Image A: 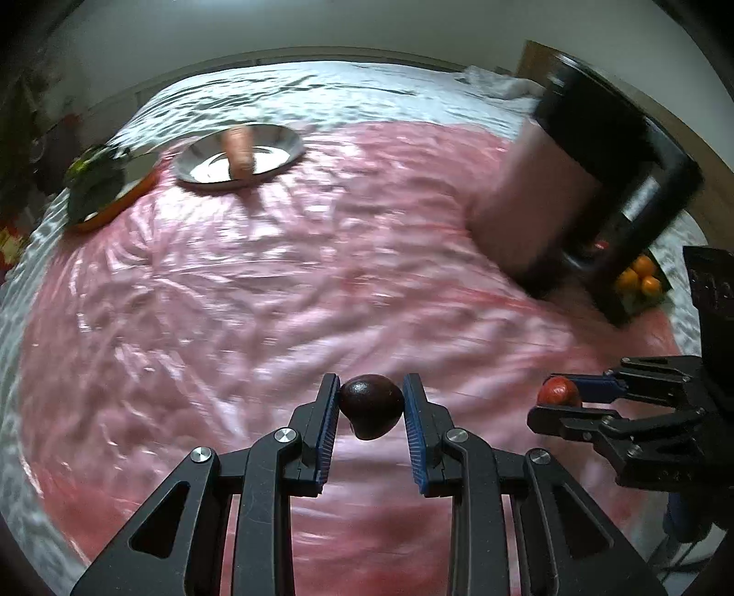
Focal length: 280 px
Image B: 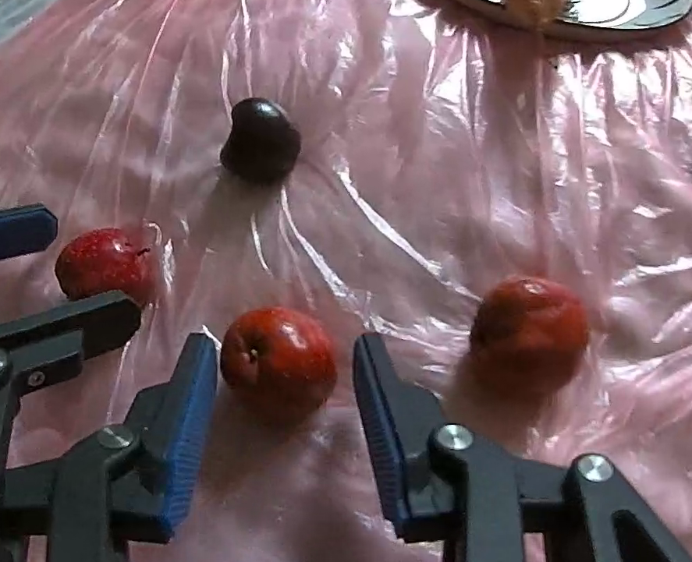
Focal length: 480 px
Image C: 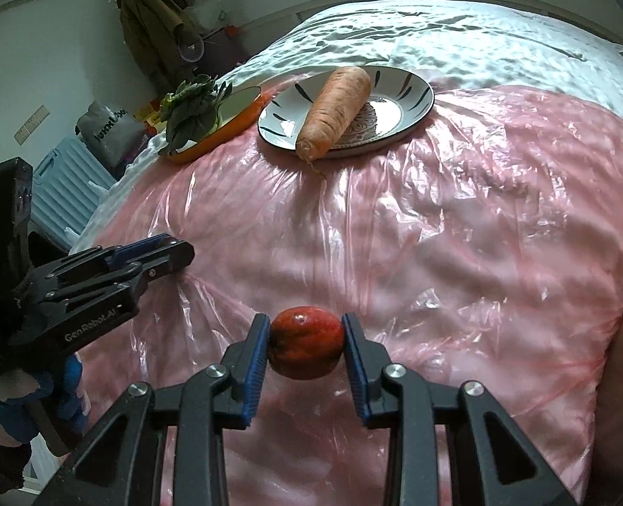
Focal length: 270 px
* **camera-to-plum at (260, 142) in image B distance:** 15 cm
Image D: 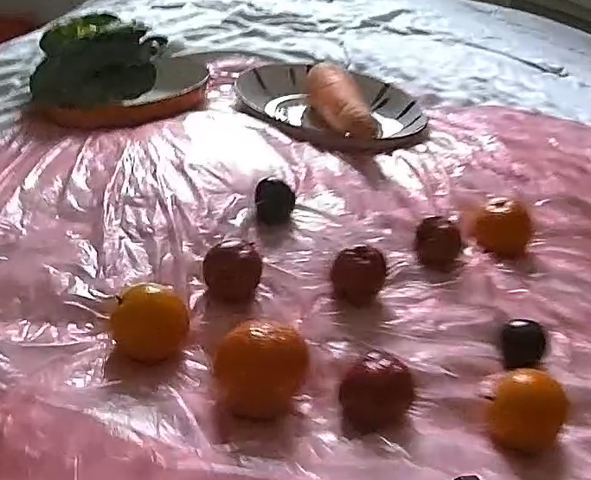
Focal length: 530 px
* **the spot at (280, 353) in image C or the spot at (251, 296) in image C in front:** The spot at (280, 353) in image C
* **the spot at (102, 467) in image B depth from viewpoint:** 7 cm
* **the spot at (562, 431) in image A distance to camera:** 11 cm
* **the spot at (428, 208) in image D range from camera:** 37 cm
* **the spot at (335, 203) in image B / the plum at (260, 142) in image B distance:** 3 cm
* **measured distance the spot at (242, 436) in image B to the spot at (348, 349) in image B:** 4 cm
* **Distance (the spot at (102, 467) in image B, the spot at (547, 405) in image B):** 11 cm
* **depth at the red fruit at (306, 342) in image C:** 10 cm
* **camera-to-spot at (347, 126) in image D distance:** 43 cm
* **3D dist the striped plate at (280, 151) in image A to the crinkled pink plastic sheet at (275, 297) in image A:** 27 cm
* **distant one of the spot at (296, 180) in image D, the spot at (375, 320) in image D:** The spot at (296, 180) in image D
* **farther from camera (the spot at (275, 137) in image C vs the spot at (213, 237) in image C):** The spot at (275, 137) in image C
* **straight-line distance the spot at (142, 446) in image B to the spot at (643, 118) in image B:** 19 cm
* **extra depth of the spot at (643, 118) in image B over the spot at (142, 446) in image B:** 8 cm
